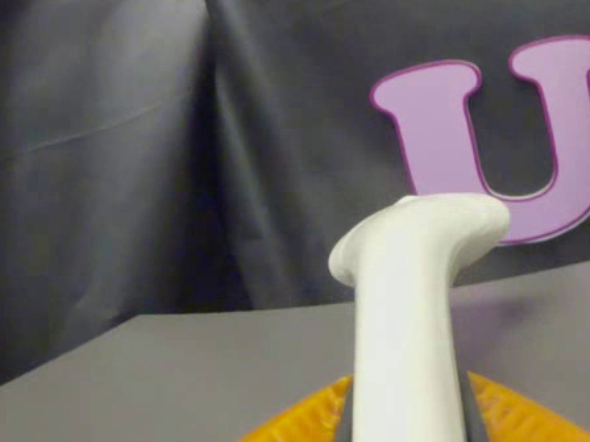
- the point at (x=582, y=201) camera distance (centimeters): 44.1
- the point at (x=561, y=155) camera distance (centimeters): 43.8
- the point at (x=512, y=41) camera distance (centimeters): 44.3
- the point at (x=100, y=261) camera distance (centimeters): 47.1
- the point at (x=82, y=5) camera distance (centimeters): 48.6
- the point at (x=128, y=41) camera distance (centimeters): 52.4
